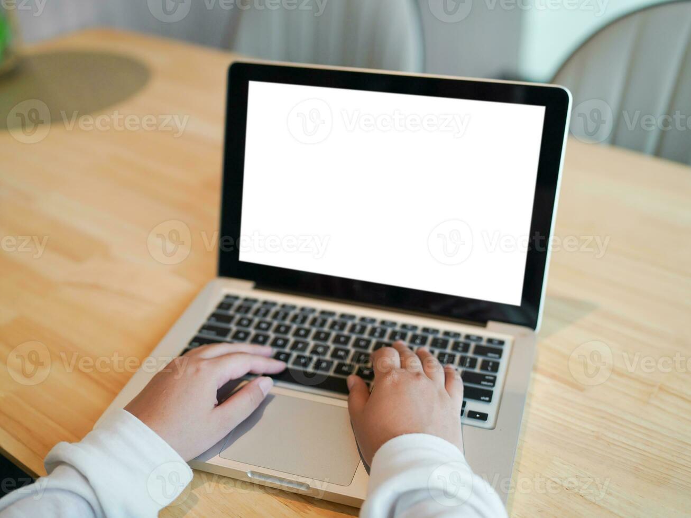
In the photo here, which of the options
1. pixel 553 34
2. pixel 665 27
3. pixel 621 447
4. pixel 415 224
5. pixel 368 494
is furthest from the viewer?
pixel 553 34

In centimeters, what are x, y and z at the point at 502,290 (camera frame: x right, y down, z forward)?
(17, 3, 65)

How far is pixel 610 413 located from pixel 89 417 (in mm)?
512

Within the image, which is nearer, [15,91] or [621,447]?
[621,447]

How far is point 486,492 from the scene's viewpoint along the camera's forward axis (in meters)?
0.48

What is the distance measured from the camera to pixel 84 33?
64.6 inches

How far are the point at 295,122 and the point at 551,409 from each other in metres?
0.41

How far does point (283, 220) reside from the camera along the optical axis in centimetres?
71

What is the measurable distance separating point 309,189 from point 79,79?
93 centimetres

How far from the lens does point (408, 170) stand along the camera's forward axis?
66cm

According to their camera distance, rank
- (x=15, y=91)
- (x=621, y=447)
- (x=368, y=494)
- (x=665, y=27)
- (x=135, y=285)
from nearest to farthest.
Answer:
(x=368, y=494) → (x=621, y=447) → (x=135, y=285) → (x=665, y=27) → (x=15, y=91)

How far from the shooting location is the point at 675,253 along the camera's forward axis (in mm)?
830

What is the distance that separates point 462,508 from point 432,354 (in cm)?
19

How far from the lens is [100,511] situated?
498mm

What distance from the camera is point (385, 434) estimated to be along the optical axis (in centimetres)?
52

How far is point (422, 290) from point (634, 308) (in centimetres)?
27

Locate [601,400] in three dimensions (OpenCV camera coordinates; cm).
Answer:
(26, 14, 62)

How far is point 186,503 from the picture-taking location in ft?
1.71

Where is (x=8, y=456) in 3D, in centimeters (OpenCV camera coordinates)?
(-32, 19, 58)

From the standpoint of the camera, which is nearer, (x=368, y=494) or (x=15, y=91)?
(x=368, y=494)

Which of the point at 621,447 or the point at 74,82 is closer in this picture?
the point at 621,447

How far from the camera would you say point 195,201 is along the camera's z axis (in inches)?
38.3

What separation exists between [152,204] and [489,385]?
0.61m
